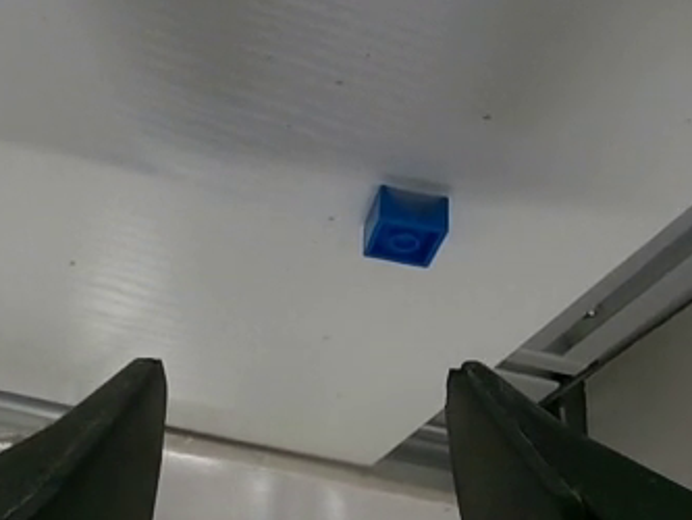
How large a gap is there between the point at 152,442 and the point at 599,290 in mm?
146

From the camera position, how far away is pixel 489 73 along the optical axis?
0.15 meters

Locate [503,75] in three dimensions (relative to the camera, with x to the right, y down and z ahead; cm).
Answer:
(2.9, -3.3, 14.9)

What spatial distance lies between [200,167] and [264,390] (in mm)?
117

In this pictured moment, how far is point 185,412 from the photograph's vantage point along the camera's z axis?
0.30m

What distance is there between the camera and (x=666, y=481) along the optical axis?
0.286 ft

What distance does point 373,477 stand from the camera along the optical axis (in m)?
0.33

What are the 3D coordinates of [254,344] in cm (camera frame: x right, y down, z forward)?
(-2.8, 2.5, 24.8)

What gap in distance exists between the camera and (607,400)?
31.1 cm

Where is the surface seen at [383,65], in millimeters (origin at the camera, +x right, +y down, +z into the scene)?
(7, -36, 150)

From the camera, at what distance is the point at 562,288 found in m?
0.21

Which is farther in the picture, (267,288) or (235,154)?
(267,288)

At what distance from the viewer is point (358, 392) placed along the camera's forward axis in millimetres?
270

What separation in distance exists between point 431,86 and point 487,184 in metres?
0.03

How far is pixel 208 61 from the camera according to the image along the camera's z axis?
0.15m

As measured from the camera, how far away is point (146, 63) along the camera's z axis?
0.15 metres

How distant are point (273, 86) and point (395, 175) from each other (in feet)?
0.12

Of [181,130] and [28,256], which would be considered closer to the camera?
[181,130]

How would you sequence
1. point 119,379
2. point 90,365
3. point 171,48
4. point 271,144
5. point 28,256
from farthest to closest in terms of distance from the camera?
1. point 90,365
2. point 28,256
3. point 271,144
4. point 171,48
5. point 119,379

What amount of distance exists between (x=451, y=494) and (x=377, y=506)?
0.03 m

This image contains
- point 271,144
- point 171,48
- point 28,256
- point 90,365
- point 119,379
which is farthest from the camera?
point 90,365

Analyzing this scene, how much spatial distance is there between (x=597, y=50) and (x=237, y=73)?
6.5 centimetres

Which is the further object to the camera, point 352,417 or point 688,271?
point 352,417
